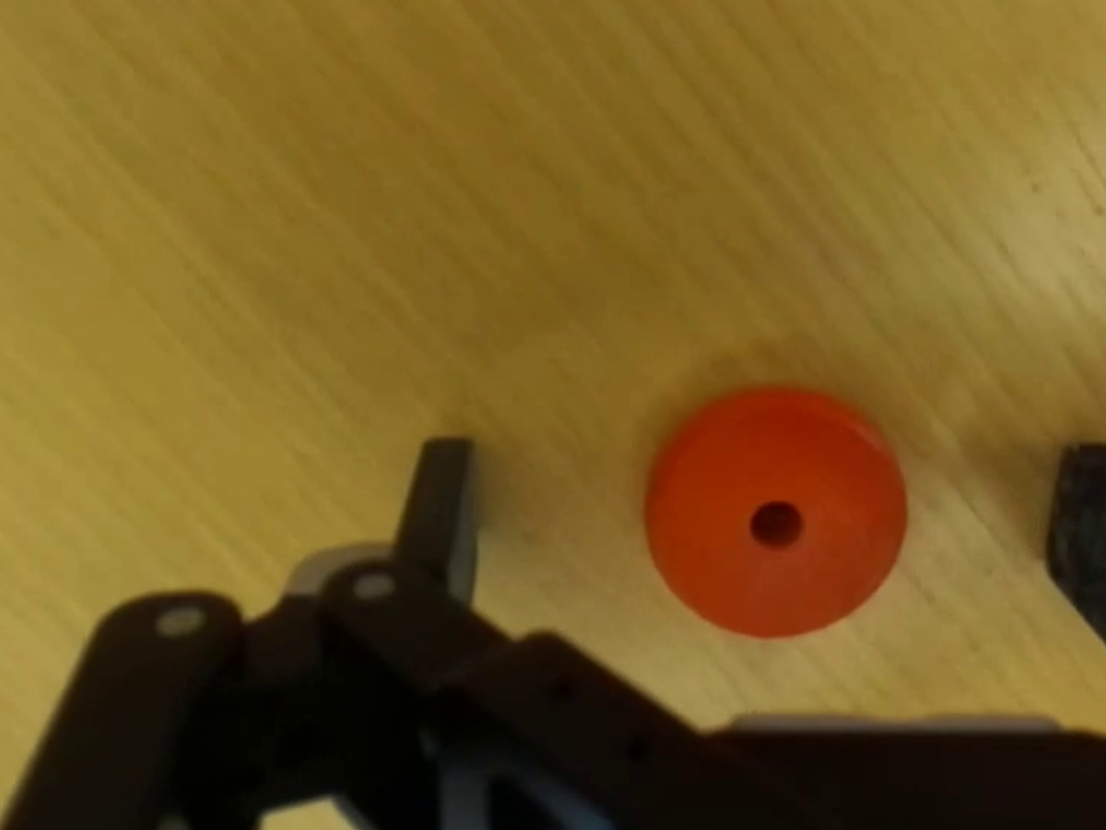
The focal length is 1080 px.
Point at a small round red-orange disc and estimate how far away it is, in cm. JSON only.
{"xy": [778, 490], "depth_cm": 15.2}
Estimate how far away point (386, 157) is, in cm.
15.1
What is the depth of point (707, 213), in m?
0.151
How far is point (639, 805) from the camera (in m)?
0.078
